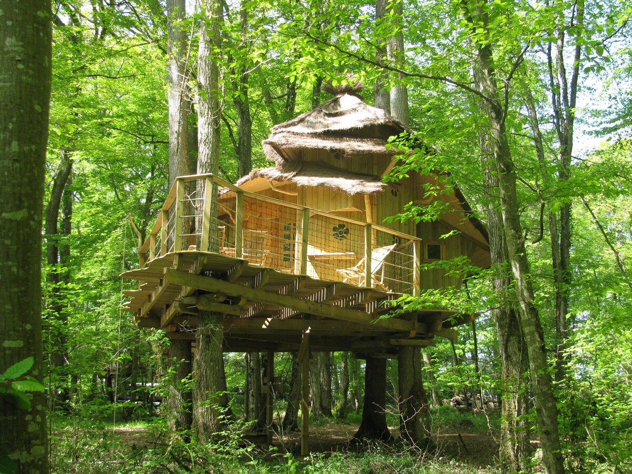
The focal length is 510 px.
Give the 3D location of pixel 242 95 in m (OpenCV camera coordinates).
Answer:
(-1.00, -1.92, 6.92)

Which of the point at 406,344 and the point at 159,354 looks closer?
the point at 159,354

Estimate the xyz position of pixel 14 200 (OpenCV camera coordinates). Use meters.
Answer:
(-1.77, -0.21, 3.00)

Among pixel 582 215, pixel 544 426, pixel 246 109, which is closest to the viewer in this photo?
pixel 544 426

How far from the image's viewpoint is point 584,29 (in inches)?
219

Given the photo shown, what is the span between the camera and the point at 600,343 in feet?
23.3

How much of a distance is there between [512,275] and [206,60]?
6.60m

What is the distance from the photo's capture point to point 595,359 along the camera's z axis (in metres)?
7.62

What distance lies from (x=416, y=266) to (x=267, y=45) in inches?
198

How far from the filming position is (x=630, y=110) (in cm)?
1611

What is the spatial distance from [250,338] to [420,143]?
23.4ft

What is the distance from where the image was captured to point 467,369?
23.1ft

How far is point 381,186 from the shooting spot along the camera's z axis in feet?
32.9

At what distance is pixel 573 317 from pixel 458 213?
1597cm

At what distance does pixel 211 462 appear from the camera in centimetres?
584

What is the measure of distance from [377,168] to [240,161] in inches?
255

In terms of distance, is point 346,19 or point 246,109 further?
point 246,109

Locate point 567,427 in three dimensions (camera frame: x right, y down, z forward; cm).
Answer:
(316, 239, 641)

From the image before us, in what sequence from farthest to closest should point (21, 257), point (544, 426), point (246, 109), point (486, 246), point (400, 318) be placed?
point (246, 109) → point (486, 246) → point (400, 318) → point (544, 426) → point (21, 257)

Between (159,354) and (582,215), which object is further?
(582,215)

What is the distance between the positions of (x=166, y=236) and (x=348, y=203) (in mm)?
4262

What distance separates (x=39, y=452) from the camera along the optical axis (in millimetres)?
2904

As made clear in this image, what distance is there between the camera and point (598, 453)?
641 cm
